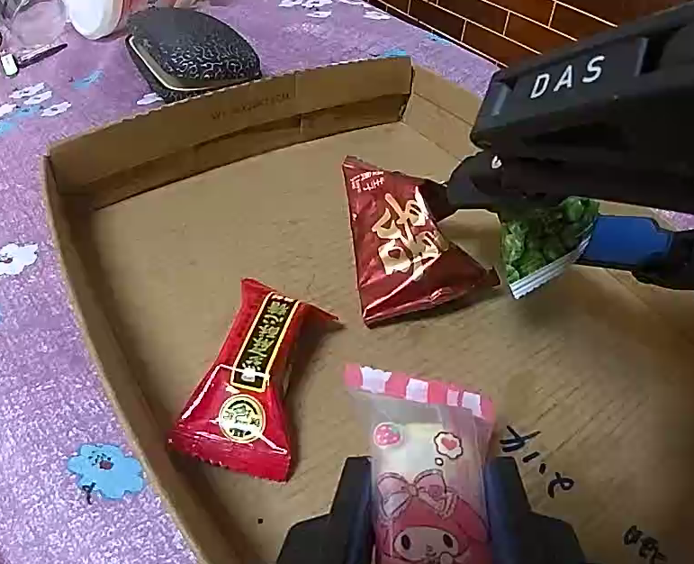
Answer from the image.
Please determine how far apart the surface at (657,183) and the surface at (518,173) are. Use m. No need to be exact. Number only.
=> 0.04
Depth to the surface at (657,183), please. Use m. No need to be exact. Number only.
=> 0.10
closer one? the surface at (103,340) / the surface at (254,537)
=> surface at (254,537)
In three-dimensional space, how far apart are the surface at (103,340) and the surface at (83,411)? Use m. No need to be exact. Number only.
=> 0.03
